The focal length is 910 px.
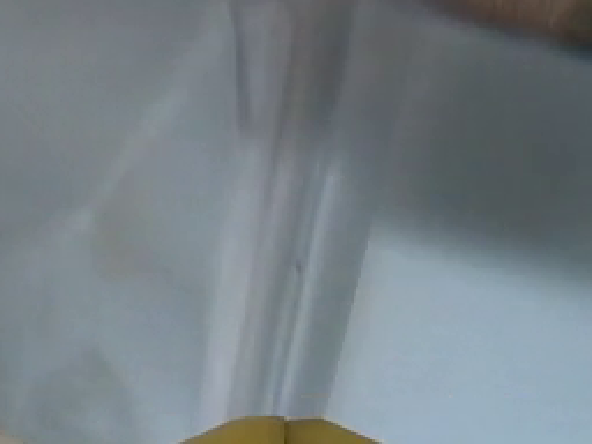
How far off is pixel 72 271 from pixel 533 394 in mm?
74

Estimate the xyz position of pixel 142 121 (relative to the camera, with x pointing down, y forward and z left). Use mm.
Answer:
(-15, 131, 22)

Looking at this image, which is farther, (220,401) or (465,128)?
(220,401)

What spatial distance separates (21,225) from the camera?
14.9cm

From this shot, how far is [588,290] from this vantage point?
4.68 inches

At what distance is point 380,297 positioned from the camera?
13.0 cm

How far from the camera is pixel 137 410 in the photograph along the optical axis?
0.516 ft

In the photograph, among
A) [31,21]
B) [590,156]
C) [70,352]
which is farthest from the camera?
[70,352]

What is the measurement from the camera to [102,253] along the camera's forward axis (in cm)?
14.5

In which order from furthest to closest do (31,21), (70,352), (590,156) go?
(70,352), (31,21), (590,156)

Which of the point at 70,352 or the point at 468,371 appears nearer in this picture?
the point at 468,371

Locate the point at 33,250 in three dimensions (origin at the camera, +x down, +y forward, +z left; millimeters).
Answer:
(5, 151, 43)

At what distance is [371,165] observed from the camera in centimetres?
12.2

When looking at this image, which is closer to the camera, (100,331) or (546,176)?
(546,176)

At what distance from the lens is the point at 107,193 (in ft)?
0.456

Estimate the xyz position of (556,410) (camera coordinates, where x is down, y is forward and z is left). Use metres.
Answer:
(0.026, 0.128, -0.036)

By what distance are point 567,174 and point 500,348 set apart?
1.08 inches

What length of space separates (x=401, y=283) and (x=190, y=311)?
0.035 meters

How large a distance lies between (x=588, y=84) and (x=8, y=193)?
9.2 centimetres

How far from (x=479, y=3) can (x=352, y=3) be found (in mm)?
16

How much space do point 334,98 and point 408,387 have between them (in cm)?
4.5

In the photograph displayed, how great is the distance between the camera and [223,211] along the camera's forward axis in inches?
5.20

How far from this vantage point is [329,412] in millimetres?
142
